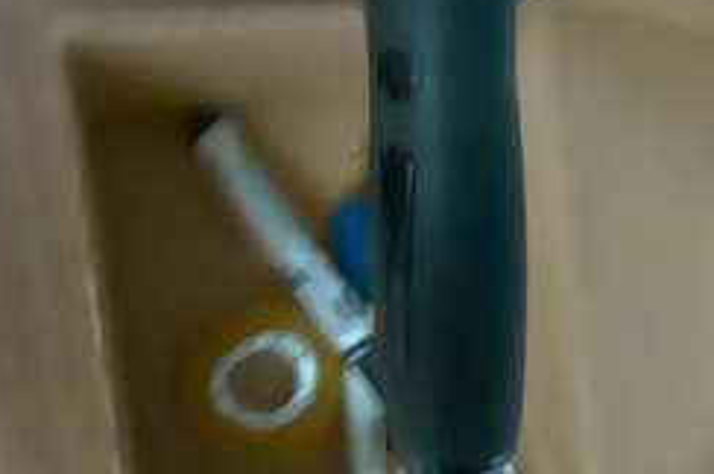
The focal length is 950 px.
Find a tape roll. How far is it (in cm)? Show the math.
Position in the image: (261, 381)
Edges: (185, 378), (340, 378)
Size in pixels = 340 - 185 = 155 px
Physical size ~ 5.7 cm
Distance from the camera = focal length * physical size / size in pixels = 950 * 5.7 / 155 = 34.9 cm
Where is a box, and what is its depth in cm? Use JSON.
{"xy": [709, 443], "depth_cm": 33.6}
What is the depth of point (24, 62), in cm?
33.2
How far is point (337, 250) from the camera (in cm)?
36.2
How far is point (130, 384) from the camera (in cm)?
34.1
